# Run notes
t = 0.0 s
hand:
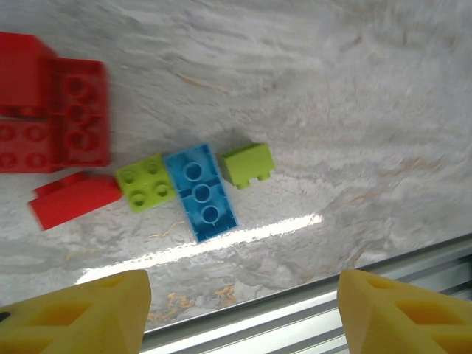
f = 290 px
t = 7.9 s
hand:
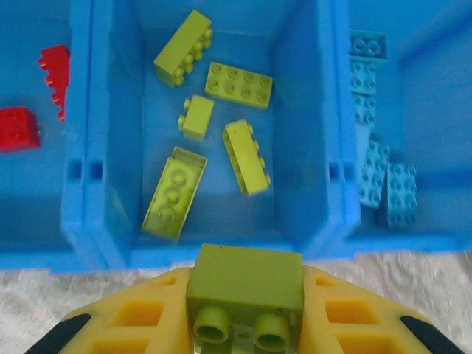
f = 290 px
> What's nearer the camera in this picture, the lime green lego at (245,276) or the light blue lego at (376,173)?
the lime green lego
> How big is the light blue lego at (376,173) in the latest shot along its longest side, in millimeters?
66 mm
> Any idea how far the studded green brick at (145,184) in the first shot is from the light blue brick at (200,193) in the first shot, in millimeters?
37 mm
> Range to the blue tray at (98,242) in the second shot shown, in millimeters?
168 mm
